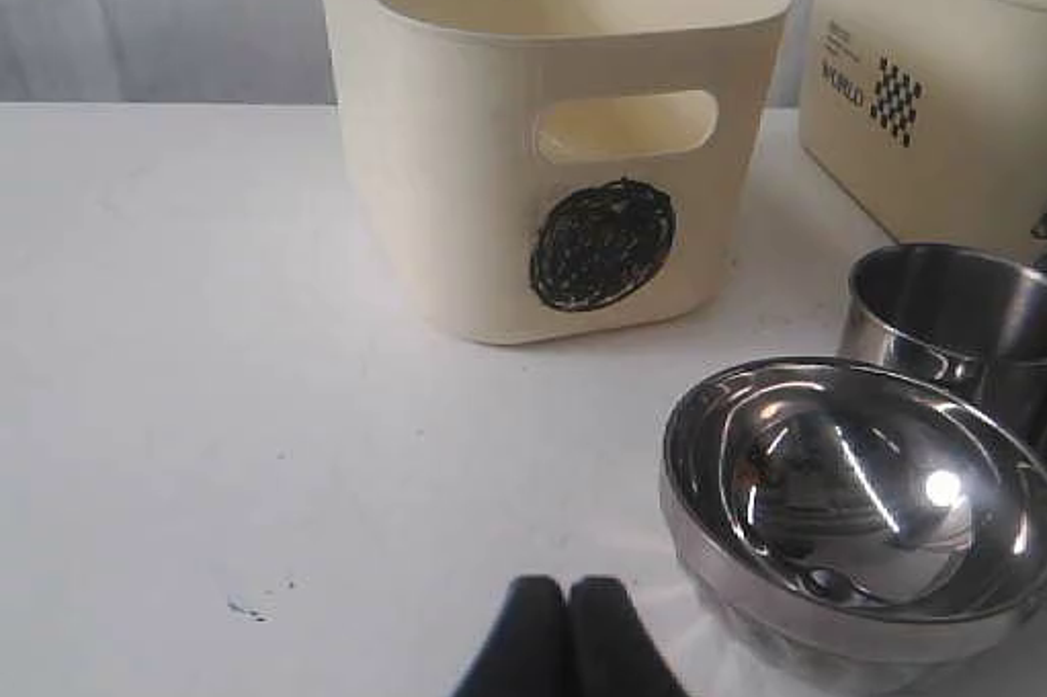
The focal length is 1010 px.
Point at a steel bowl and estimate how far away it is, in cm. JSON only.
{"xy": [863, 519], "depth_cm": 31.1}
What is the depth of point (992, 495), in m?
0.306
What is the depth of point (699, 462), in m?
0.315
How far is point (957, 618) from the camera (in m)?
0.265
